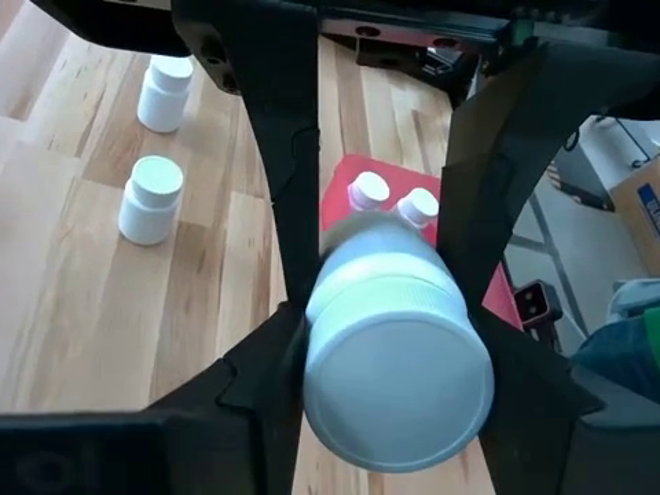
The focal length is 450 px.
From the lens, pixel <464, 79> is about 0.75m away.
From the viewpoint of this photo, pixel <455, 403> is 0.08m away.
The distance from the camera to pixel <554, 384> is 0.07m.
